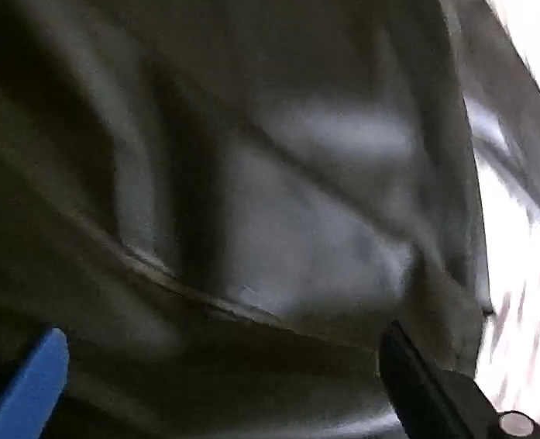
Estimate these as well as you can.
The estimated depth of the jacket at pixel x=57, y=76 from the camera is 19.2 centimetres.
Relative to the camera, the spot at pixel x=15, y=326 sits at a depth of 17.5 centimetres.
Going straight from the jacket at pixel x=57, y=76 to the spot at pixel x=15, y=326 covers 11.0 centimetres.
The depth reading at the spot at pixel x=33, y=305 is 18.3 centimetres.
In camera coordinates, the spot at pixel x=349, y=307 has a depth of 28.5 centimetres.
